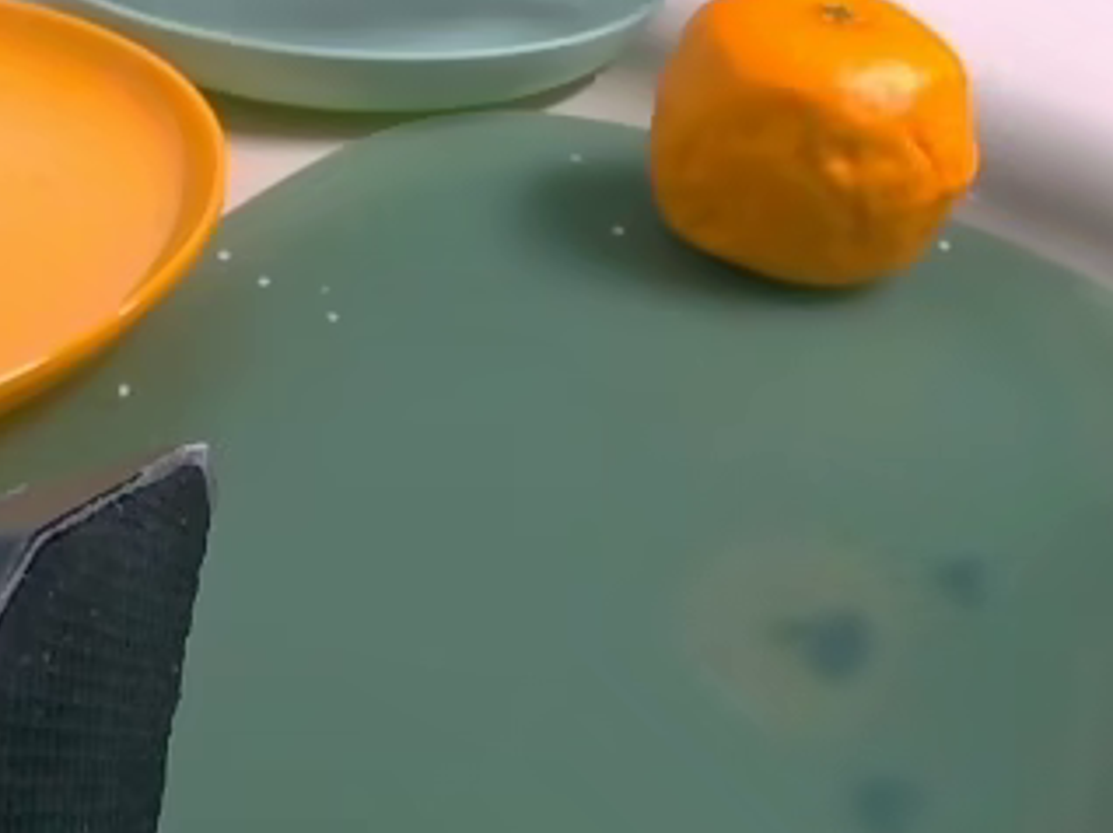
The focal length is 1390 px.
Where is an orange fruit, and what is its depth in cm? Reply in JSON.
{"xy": [813, 120], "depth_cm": 28.4}
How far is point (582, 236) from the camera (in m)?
0.321
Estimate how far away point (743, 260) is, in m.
0.307
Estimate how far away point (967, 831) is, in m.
0.196
